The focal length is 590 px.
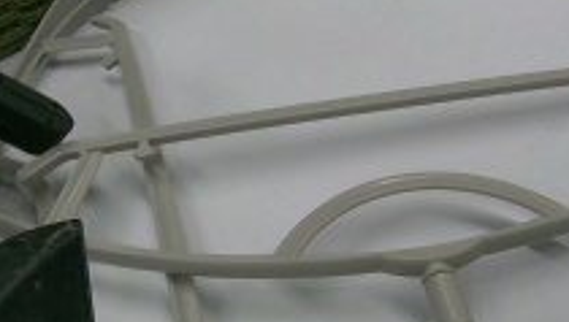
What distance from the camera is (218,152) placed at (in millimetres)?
310

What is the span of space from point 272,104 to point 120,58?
0.105 meters

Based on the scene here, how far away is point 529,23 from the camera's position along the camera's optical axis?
1.176ft

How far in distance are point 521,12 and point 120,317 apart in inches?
11.65

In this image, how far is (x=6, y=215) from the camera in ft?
0.965

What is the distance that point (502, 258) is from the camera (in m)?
0.239

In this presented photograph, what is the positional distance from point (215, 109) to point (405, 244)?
14.1cm

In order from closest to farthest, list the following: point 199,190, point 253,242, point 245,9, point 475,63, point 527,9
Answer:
point 253,242 < point 199,190 < point 475,63 < point 527,9 < point 245,9

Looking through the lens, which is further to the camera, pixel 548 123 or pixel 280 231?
pixel 548 123

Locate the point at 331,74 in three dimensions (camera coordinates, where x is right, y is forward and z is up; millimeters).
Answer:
(28, 347, 50)

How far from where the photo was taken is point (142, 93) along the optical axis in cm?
34.9

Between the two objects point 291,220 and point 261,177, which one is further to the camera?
point 261,177

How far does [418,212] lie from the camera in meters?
0.263

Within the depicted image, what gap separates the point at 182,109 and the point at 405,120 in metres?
0.125

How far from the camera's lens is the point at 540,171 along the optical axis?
0.890ft

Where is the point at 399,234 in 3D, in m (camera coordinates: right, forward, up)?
(0.051, 0.255, -0.032)

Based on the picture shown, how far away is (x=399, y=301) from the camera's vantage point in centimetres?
23.1

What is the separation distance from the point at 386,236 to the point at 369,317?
0.136 feet

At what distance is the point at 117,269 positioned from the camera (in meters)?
0.262

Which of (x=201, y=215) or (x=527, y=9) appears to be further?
(x=527, y=9)

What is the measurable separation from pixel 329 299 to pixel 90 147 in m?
0.151

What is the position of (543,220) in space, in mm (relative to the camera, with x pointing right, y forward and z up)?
(106, 235, -24)

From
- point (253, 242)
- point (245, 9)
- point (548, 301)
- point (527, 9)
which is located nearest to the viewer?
point (548, 301)
